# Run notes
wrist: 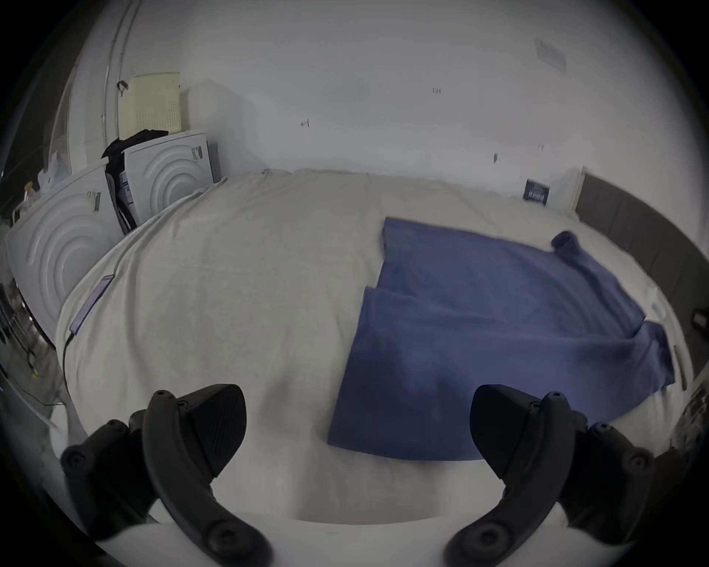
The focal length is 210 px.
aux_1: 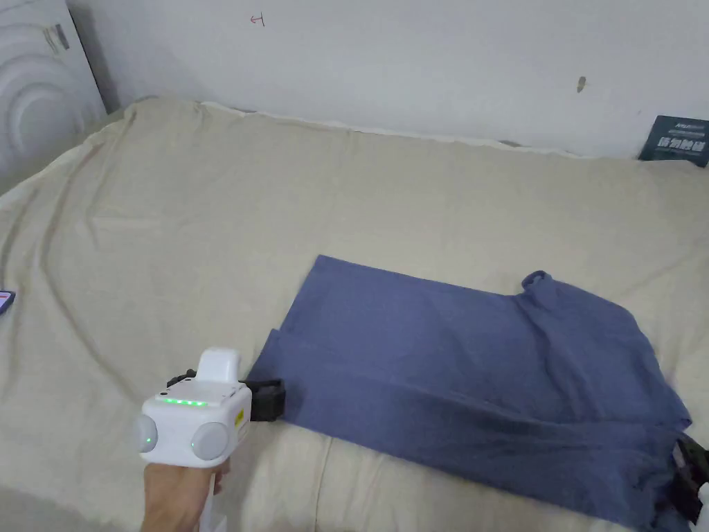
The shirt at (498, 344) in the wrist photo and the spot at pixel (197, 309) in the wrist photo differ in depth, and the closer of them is the shirt at (498, 344) in the wrist photo.
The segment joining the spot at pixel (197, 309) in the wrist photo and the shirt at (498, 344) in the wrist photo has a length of 0.34 meters.
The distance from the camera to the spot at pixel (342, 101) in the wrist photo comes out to 0.77 meters.
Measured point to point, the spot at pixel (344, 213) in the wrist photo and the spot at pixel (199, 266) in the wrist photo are 0.29 meters apart.
